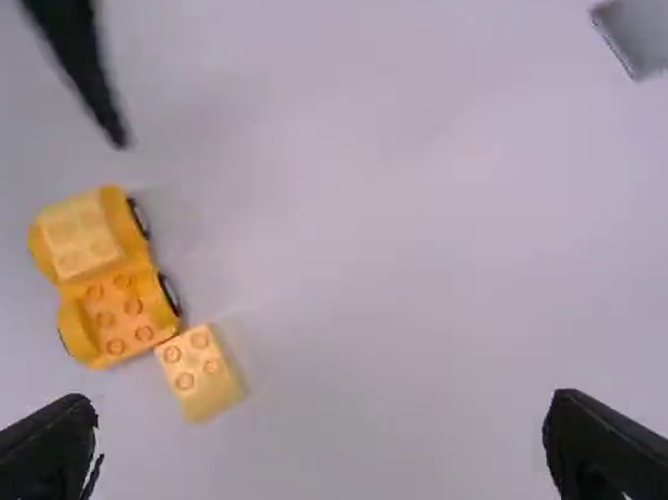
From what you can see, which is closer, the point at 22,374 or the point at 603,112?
the point at 22,374

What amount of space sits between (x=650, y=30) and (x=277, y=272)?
0.341m

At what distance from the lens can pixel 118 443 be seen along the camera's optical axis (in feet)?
0.858

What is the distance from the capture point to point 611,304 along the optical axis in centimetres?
31.4

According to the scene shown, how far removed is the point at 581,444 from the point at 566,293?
251 millimetres

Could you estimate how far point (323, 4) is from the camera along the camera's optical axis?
0.331 m

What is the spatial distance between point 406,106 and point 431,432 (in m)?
0.210

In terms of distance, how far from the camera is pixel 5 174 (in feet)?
0.925

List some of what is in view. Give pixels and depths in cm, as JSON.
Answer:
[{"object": "car", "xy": [113, 300], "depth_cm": 25.5}, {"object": "small yellow brick", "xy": [199, 373], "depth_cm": 25.5}]

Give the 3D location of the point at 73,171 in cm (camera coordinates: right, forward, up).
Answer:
(-16.1, 28.7, 4.8)

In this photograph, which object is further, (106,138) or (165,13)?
(165,13)

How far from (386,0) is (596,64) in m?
0.161

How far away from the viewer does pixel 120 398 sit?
266mm

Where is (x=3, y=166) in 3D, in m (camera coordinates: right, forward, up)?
(-0.203, 0.283, 0.051)

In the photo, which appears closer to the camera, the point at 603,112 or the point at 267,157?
the point at 267,157

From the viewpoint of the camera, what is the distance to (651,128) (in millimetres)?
346

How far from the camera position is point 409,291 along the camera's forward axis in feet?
0.979

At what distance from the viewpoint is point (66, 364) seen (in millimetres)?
266
